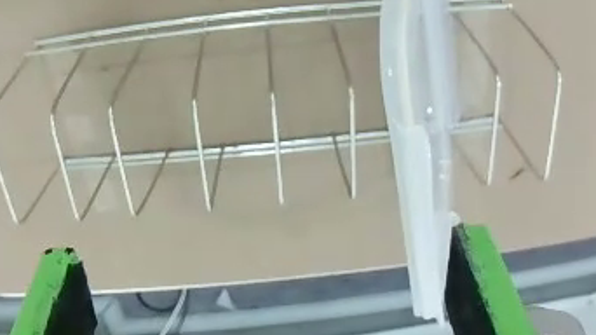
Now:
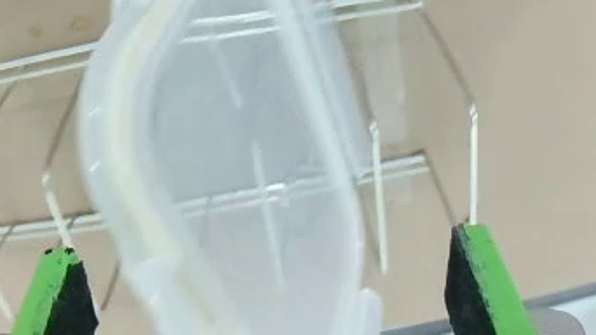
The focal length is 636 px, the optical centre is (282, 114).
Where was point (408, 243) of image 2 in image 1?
[474, 186]
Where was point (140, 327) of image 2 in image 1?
[252, 246]
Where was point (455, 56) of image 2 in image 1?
[525, 45]
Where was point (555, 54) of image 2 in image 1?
[593, 50]
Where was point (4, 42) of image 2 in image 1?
[193, 1]
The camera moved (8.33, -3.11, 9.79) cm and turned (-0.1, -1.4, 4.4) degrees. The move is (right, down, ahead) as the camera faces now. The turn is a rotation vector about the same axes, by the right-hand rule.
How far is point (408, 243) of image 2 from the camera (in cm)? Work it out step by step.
Match in image 1: (474, 186)
Lens distortion: too large to triangulate
Depth ≈ 34.2 cm
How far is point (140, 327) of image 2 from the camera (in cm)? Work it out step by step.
Match in image 1: (252, 246)
Lens distortion: too large to triangulate
Depth ≈ 36.5 cm
